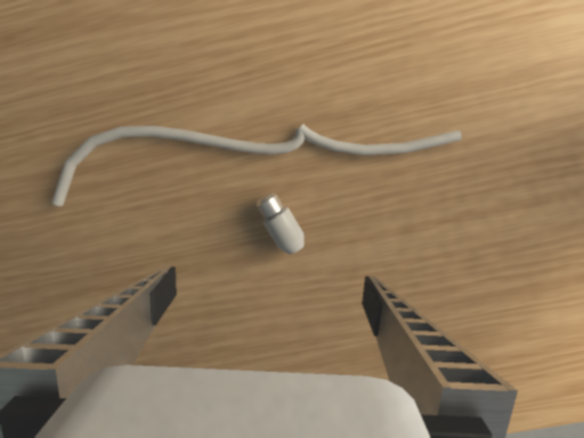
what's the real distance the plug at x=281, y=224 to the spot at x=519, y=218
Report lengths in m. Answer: 0.166 m
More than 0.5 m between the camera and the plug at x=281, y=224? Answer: no
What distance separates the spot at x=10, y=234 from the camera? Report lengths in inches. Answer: 10.0 in
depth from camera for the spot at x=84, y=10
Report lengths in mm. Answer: 214 mm
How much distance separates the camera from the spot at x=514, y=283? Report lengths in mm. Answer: 257 mm
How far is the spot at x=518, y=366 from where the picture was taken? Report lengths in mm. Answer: 276 mm
